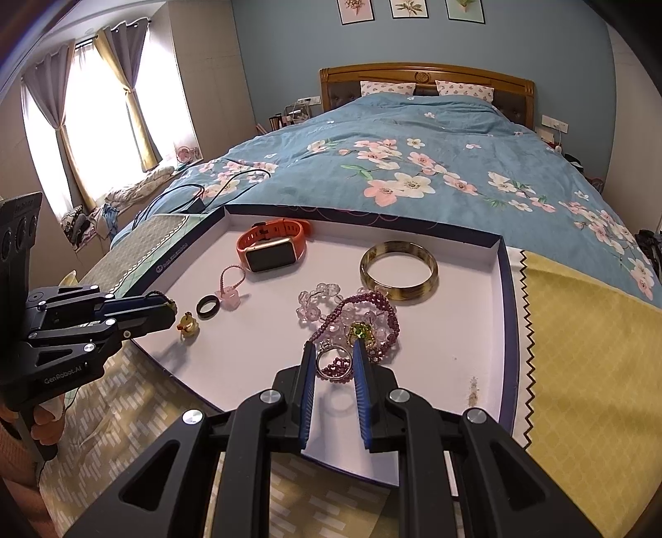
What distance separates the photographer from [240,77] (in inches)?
75.86

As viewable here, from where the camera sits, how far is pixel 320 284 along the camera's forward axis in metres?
0.194

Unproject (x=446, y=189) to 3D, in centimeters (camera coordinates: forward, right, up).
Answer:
(45.2, 23.0, 19.7)

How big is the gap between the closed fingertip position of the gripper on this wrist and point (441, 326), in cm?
8.0

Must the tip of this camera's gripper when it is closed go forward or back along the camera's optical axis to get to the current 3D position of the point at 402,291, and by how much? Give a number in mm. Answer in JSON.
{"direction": "forward", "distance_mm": 46}

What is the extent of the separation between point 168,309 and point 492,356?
0.717 feet

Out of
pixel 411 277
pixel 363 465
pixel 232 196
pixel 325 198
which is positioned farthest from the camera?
pixel 232 196

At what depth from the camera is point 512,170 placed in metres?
0.608

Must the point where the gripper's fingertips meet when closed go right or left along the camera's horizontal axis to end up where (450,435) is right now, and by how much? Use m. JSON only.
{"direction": "right", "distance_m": 0.036}

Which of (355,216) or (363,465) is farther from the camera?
(355,216)

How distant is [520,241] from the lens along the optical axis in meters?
0.324

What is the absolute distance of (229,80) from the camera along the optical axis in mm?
1836

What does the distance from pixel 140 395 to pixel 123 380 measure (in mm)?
31

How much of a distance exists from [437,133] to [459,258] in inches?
38.37

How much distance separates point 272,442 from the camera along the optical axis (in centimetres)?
6.6

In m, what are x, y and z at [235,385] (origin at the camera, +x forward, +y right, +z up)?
(0.147, -0.063, -0.064)

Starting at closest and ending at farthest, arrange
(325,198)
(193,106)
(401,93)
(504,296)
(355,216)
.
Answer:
(504,296)
(355,216)
(325,198)
(401,93)
(193,106)

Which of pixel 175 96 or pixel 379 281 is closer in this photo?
pixel 379 281

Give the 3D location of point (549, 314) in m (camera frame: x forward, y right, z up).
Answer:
(0.144, 0.170, -0.022)

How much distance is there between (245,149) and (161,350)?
1141mm

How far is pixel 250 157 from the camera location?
3.120 ft

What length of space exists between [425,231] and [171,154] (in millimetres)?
2782

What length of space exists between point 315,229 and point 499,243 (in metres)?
0.171

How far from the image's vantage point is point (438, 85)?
132.4 cm

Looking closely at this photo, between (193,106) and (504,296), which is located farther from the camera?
(193,106)

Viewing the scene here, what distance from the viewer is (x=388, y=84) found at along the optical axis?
1.463 metres

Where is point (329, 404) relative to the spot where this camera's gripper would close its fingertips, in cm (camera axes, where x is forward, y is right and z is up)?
(0.5, -0.3, -3.0)
